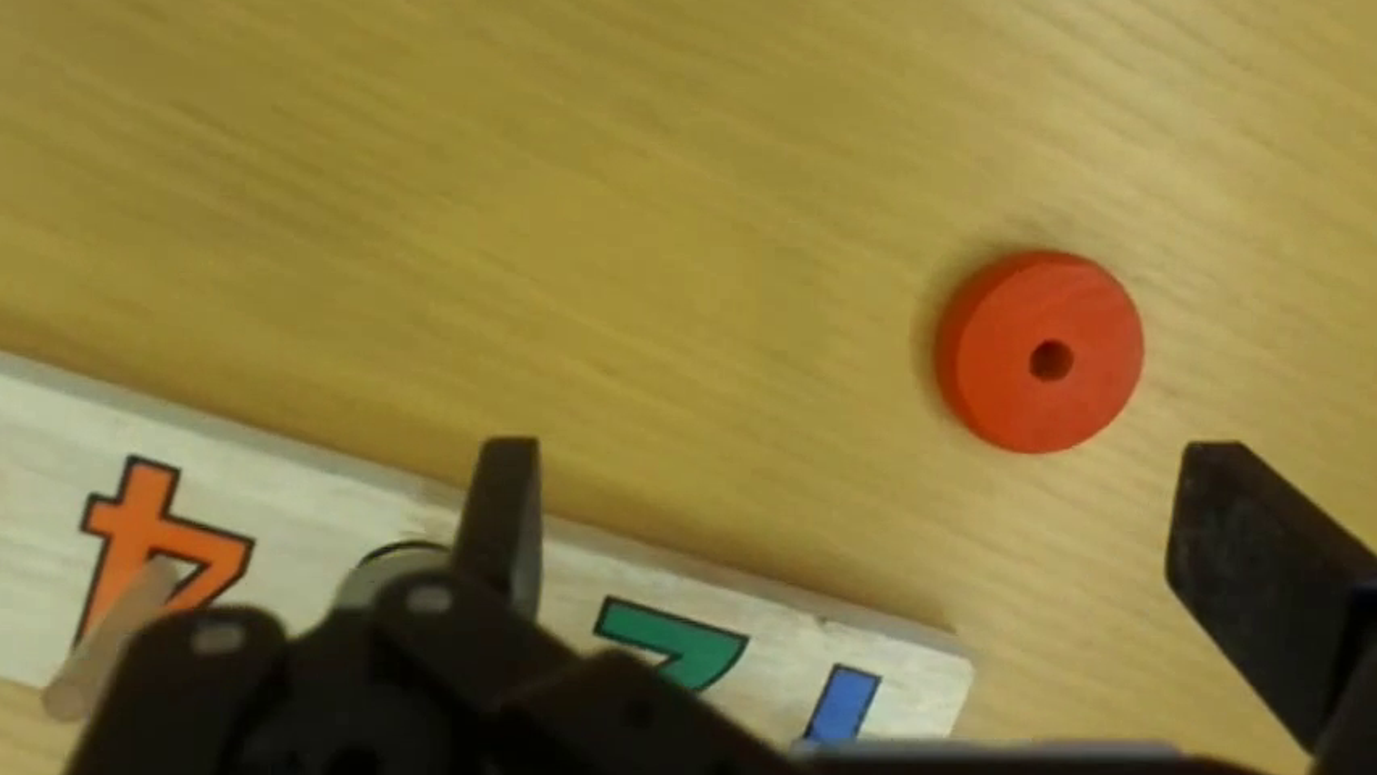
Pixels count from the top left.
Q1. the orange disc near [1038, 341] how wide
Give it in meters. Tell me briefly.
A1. 0.037 m or so.

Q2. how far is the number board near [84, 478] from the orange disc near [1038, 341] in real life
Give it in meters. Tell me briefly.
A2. Just about 0.167 m.

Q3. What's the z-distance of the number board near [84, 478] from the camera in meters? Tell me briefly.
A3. It's roughly 0.200 m from the lens.

